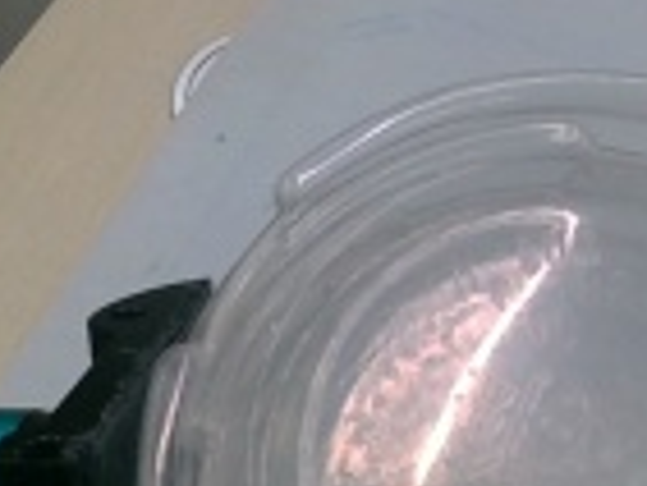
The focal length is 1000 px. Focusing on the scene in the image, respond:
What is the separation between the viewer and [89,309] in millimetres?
271

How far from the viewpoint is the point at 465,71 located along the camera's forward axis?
0.302 meters

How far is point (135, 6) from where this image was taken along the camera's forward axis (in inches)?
13.87

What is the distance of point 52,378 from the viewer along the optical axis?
0.261 meters

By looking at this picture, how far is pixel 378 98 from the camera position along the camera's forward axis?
0.298 meters

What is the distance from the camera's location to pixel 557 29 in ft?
1.008
